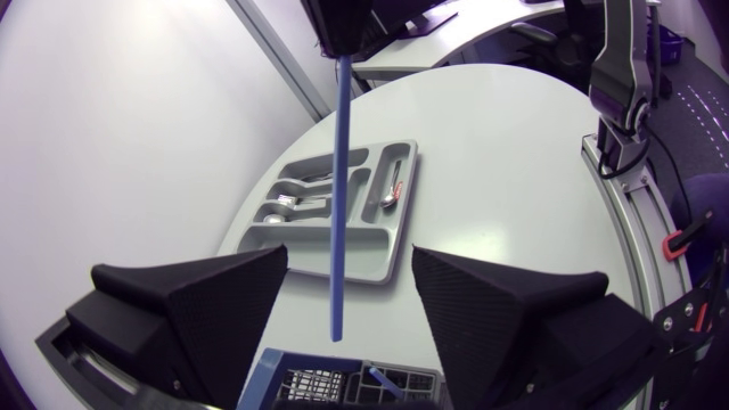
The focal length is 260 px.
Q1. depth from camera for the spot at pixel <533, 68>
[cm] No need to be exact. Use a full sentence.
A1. From the viewpoint of this photo, the spot at pixel <533, 68> is 80 cm away.

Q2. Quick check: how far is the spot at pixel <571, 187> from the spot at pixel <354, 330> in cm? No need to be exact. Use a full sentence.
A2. The distance separating the spot at pixel <571, 187> and the spot at pixel <354, 330> is roughly 37 cm.

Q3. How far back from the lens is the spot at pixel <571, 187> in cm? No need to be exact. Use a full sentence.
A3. The camera is separated from the spot at pixel <571, 187> by 27 cm.

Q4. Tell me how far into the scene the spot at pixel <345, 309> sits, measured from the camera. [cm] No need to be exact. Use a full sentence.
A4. The z-distance from the camera to the spot at pixel <345, 309> is 35 cm.

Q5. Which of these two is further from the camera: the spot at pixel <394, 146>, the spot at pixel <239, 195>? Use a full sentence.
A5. As for the spot at pixel <394, 146> and the spot at pixel <239, 195>, the farther away is the spot at pixel <239, 195>.

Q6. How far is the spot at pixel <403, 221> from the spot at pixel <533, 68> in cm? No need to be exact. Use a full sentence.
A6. From the spot at pixel <403, 221> to the spot at pixel <533, 68> it is 94 cm.

